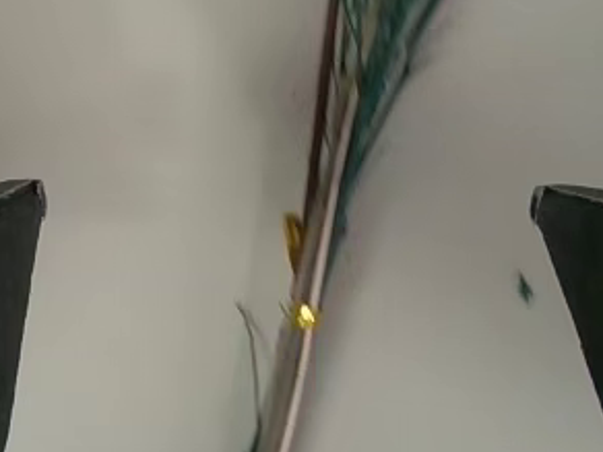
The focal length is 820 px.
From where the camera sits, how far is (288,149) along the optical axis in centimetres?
16.7

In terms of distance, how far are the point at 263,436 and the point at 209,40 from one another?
8.2cm

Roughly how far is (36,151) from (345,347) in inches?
3.05

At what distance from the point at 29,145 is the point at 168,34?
3.9cm

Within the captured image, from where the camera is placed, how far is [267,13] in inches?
6.59

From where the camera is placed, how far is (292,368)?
6.62 inches

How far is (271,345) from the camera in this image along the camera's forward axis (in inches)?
6.68

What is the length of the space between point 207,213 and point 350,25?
0.159 ft

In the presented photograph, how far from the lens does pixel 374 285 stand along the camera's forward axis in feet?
0.537

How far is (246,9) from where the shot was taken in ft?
0.550

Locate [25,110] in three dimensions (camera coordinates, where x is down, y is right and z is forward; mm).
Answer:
(-25, -61, 173)

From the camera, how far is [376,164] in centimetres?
16.3

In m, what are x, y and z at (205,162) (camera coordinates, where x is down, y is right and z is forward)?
(-0.013, -0.020, 0.169)

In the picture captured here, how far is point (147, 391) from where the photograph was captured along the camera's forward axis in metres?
0.171

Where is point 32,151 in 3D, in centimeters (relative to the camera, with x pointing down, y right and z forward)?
(-1.6, -5.9, 17.3)

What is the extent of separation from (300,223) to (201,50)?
4.2cm

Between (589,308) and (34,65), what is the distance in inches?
4.97

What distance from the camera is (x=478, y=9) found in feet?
0.529
